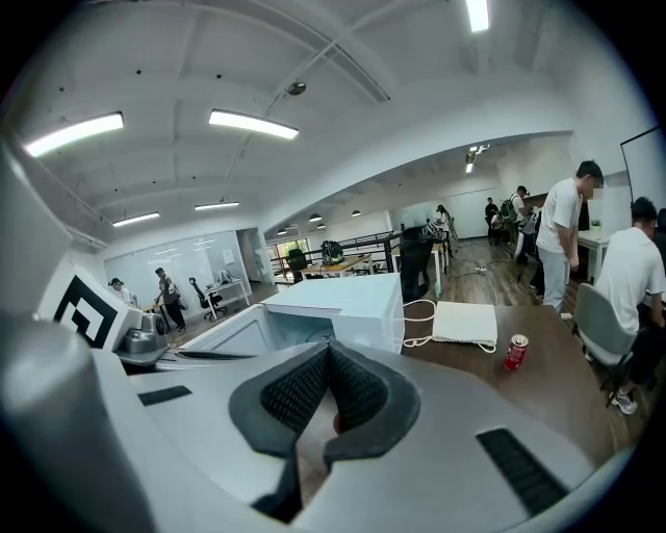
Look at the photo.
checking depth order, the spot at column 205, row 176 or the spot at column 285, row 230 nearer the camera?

I'd say the spot at column 205, row 176.

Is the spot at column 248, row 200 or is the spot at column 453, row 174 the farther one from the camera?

It's the spot at column 248, row 200.

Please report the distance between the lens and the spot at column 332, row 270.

227 cm from the camera.

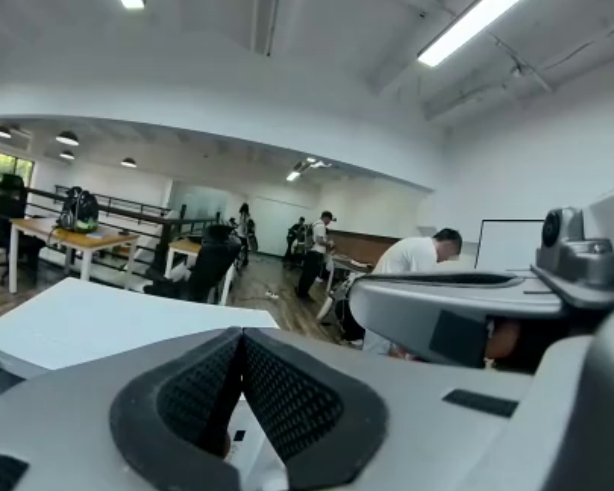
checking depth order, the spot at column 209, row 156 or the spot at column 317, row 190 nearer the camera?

I'd say the spot at column 209, row 156.

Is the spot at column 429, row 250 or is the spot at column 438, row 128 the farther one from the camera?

It's the spot at column 438, row 128.

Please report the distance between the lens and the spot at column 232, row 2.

159 cm from the camera.

